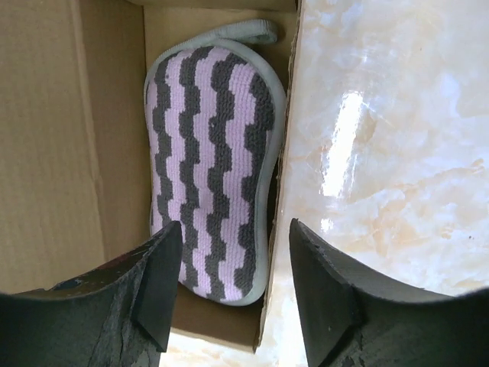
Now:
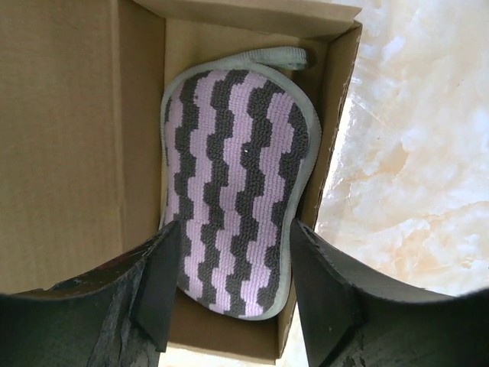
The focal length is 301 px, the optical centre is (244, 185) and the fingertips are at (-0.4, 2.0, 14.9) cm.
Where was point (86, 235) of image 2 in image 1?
[60, 206]
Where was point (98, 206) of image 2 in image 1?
[71, 179]
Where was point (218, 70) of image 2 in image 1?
[188, 49]
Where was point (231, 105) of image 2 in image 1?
[197, 80]
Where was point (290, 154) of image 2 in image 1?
[254, 125]
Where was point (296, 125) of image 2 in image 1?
[257, 94]
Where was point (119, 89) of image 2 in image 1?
[85, 68]
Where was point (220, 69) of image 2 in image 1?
[190, 48]
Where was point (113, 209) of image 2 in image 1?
[87, 184]
